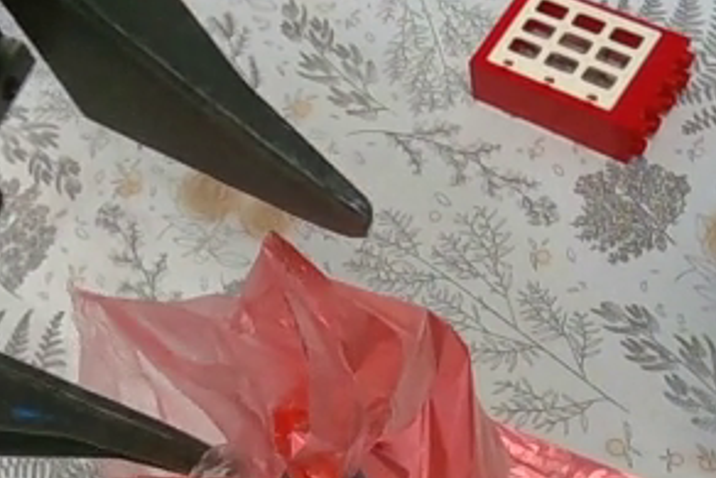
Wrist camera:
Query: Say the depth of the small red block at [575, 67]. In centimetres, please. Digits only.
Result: 49.8
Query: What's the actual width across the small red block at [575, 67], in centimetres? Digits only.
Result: 7.0
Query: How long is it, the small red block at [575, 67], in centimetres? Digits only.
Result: 10.2
